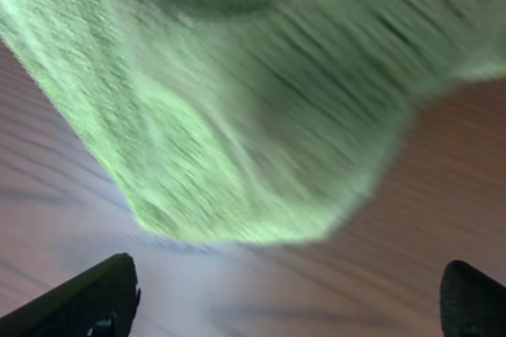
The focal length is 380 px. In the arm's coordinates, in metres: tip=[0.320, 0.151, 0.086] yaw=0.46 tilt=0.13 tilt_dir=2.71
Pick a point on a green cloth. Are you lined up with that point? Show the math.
Green cloth: at (239, 64)
Where the gripper would land: (303, 155)
Gap right in the image ≈ -0.030 m
Gap up in the image ≈ 0.045 m
Image right, in the arm's axes = (cos(yaw), sin(yaw)) = (cos(0.46), sin(0.46)) = (0.896, 0.444)
Image up, in the arm's axes = (-sin(yaw), cos(yaw)) = (-0.444, 0.896)
Move = gap right · image right + gap up · image up = -0.030 · (0.896, 0.444) + 0.045 · (-0.444, 0.896) = (-0.047, 0.027) m
Goal = tip + move = (0.320, 0.151) + (-0.047, 0.027) = (0.273, 0.178) m
Length of the move = √((-0.047)² + 0.027²) = 0.054 m
Lined up (within 0.02 m)? 0.054 ≥ 0.02, so no
